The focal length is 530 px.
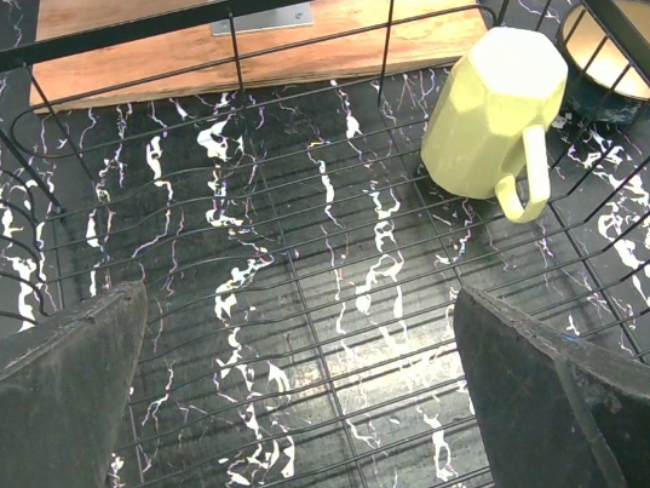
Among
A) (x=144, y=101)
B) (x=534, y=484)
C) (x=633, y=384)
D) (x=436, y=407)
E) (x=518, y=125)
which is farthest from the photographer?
(x=144, y=101)

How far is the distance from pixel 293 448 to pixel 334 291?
0.118 m

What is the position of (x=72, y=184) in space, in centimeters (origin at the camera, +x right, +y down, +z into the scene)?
(-21.8, -5.1, 44.0)

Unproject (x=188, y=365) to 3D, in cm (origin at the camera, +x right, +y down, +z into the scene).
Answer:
(-10.0, 8.8, 38.0)

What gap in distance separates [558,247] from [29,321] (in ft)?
1.376

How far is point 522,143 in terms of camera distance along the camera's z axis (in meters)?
0.356

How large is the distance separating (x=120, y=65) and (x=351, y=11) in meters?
0.232

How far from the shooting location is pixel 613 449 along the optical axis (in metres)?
0.076

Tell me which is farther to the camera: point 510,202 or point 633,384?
point 510,202

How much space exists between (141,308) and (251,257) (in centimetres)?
27.0

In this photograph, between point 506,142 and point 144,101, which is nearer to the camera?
point 506,142

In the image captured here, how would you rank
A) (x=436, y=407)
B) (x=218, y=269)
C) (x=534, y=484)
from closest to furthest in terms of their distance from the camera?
1. (x=534, y=484)
2. (x=436, y=407)
3. (x=218, y=269)

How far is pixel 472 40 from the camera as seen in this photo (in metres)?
0.508

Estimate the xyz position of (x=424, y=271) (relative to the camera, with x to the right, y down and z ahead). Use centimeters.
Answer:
(7.8, 2.2, 41.6)

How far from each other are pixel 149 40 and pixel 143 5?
50 mm

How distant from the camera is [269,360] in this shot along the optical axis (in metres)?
0.384

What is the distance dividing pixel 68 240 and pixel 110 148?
93 millimetres

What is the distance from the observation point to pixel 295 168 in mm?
454

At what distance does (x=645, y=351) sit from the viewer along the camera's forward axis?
1.296 ft

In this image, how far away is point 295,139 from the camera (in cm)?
46.7

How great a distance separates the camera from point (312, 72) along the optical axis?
0.488m

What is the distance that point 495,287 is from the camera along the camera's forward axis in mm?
412
